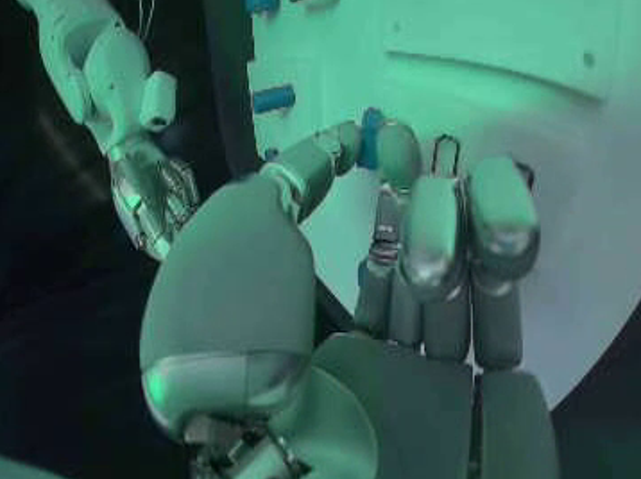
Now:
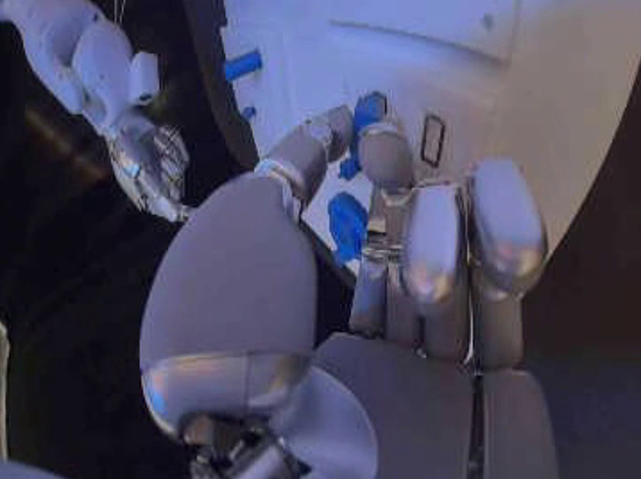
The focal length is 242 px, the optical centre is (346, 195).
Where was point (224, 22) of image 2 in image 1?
[252, 57]
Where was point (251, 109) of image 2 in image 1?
[273, 151]
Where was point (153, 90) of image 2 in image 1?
[167, 115]
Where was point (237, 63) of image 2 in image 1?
[264, 96]
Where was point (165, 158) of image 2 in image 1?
[171, 194]
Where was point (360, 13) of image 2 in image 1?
[433, 43]
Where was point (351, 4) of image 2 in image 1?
[422, 33]
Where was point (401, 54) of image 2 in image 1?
[481, 93]
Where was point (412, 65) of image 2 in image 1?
[494, 105]
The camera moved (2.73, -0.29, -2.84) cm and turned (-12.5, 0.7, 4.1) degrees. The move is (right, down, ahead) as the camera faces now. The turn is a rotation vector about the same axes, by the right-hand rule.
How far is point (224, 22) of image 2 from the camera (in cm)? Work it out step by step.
In image 1: (252, 57)
Lens distortion: too large to triangulate
Estimated depth ≈ 26.4 cm
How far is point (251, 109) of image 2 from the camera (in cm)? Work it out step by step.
In image 1: (273, 151)
Lens distortion: too large to triangulate
Estimated depth ≈ 26.5 cm
